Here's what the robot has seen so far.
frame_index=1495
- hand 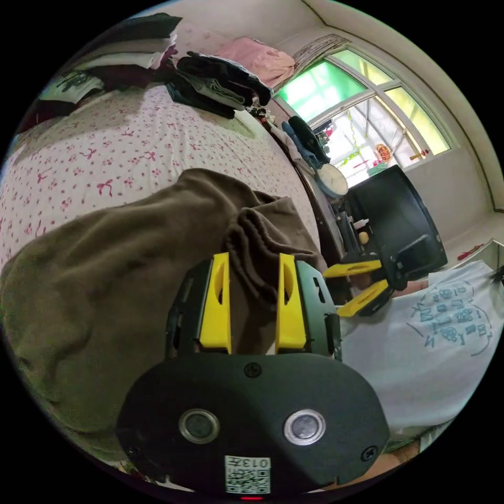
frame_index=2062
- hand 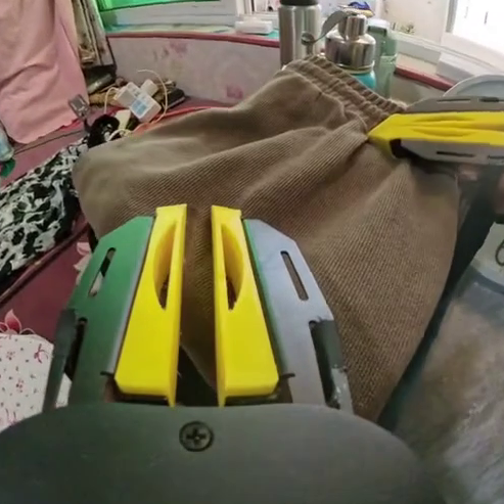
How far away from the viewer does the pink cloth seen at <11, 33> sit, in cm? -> 63.6 centimeters
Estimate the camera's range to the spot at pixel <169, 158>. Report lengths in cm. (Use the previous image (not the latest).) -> 20.2 centimeters
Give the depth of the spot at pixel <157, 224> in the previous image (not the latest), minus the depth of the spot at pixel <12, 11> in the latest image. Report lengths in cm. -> -44.4 centimeters
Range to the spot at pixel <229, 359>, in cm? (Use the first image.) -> 4.9 centimeters
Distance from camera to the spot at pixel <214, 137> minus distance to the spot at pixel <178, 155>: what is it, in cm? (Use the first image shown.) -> 9.4 centimeters
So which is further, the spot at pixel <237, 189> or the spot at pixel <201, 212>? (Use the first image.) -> the spot at pixel <237, 189>
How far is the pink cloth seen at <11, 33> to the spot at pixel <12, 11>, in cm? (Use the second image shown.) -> 9.3 centimeters
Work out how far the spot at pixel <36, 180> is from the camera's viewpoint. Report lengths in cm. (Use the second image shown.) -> 66.2 centimeters
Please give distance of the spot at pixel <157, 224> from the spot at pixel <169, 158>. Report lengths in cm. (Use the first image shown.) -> 15.6 centimeters
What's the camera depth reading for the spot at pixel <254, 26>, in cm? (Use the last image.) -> 62.0 centimeters
